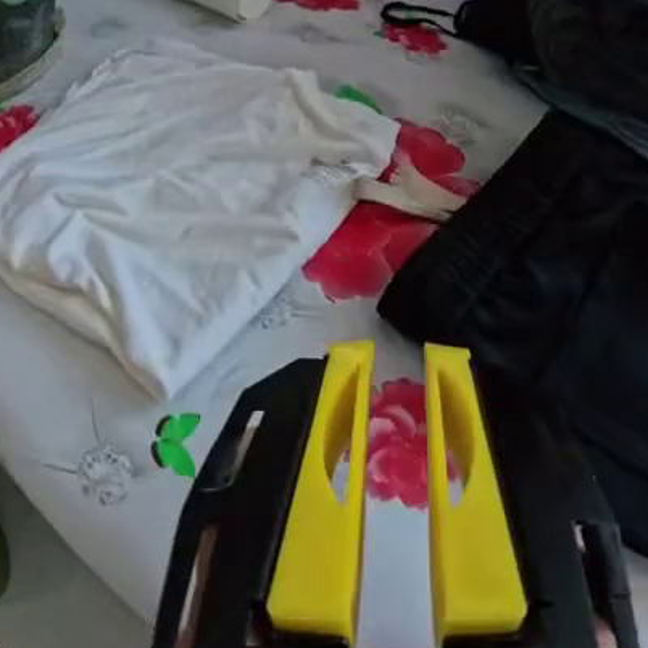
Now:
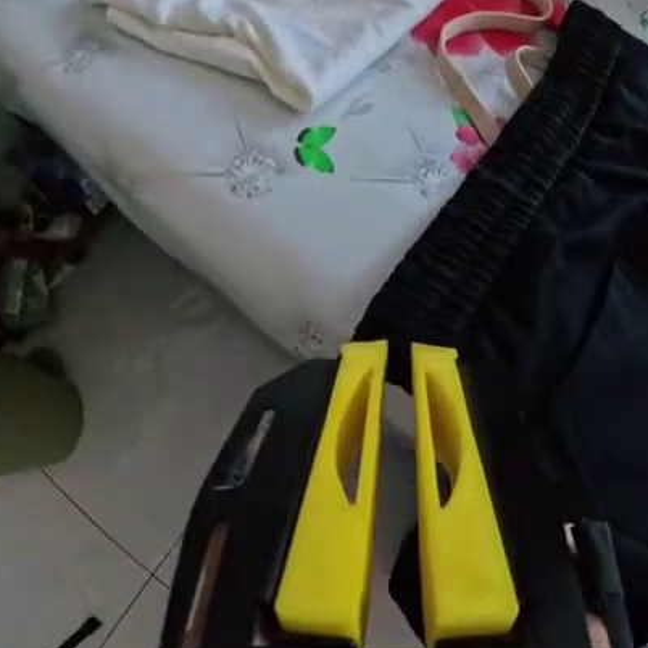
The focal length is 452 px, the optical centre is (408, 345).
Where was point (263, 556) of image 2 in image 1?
on the gripper
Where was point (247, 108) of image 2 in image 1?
[104, 385]
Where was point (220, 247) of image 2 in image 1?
[82, 547]
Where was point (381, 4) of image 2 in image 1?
[264, 238]
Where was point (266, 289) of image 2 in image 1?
[131, 599]
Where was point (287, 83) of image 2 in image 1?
[138, 368]
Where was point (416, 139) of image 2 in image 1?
hidden
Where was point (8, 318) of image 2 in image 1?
out of view
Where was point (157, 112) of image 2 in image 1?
[14, 377]
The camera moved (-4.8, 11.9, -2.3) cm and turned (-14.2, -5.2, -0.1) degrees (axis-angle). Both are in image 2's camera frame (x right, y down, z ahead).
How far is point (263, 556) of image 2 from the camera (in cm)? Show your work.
In image 1: it moves with the camera, so can't triangulate
Estimated depth ≈ 6.7 cm
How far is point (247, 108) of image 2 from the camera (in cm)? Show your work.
In image 1: (104, 385)
Lens distortion: too large to triangulate
Estimated depth ≈ 25.8 cm
